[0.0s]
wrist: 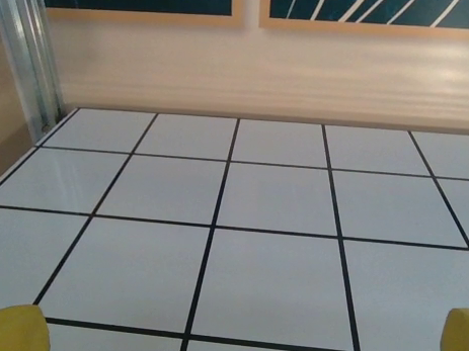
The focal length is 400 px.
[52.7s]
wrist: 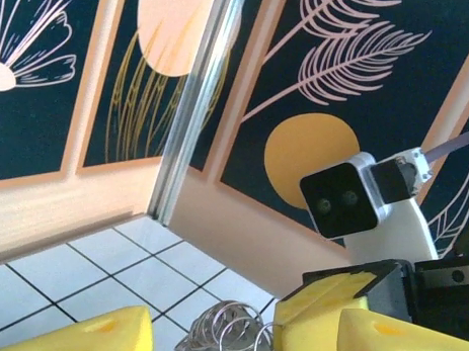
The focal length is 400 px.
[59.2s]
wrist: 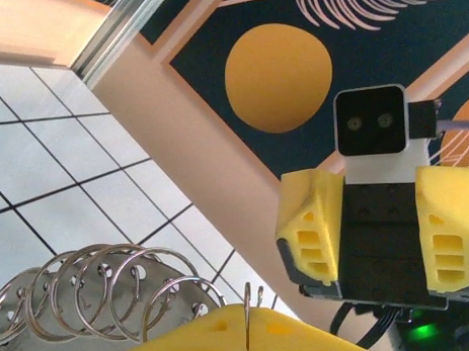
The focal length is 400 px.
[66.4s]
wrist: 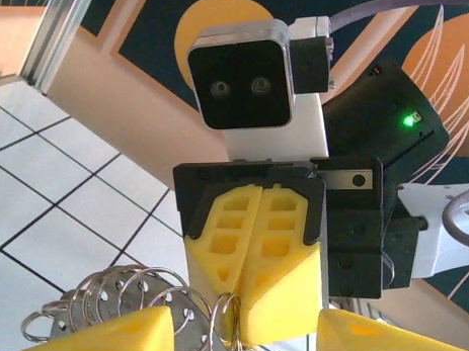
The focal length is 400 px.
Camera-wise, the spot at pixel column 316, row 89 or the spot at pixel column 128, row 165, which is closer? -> spot at pixel column 316, row 89
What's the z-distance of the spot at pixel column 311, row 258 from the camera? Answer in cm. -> 13.4
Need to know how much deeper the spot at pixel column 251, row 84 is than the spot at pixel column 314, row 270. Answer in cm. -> 3.6
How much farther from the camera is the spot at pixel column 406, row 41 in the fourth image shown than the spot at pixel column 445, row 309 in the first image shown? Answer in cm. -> 36.1
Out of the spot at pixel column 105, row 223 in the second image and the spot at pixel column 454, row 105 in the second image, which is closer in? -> spot at pixel column 454, row 105 in the second image
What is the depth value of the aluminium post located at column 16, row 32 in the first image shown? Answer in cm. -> 44.9
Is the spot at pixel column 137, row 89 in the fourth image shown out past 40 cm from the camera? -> yes
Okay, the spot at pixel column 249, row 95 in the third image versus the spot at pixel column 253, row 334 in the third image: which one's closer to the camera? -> spot at pixel column 253, row 334 in the third image
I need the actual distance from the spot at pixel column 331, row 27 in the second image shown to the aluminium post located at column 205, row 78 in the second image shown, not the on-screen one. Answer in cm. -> 24.4
